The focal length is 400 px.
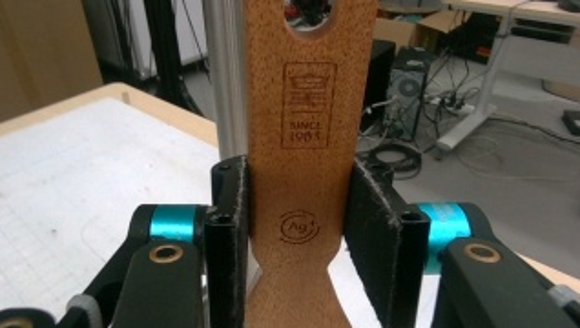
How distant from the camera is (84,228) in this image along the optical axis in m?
0.44

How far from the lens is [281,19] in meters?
0.08

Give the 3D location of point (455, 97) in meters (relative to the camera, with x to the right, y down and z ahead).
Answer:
(0.850, -0.344, 2.138)

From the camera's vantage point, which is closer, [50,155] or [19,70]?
[50,155]

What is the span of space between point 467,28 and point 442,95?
2.536 ft

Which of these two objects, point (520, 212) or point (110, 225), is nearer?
point (110, 225)

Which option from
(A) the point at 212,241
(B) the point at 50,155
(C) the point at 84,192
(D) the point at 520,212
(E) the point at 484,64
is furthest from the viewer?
(E) the point at 484,64

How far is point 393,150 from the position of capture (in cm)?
178.6

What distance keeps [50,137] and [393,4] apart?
2758 millimetres

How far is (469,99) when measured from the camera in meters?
2.15

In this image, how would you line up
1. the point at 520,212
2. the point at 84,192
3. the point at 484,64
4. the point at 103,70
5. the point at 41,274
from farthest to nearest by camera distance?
the point at 484,64 > the point at 103,70 > the point at 520,212 > the point at 84,192 > the point at 41,274

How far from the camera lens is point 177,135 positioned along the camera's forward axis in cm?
62.2

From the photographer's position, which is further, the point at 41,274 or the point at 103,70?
the point at 103,70

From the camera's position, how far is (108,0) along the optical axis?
1395 millimetres

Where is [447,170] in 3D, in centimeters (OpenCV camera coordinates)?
(63.7, 2.7, 166.6)

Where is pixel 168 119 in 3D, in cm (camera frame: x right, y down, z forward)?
(-21.4, -7.9, 68.5)

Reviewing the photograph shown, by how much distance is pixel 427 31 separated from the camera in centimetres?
240.9

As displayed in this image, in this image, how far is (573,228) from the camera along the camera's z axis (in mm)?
1389

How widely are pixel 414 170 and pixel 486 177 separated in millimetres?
271

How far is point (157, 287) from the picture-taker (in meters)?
0.06

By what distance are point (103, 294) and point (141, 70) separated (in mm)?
2325

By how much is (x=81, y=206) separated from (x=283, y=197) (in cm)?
46.3

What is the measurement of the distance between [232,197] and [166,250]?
1.7 cm
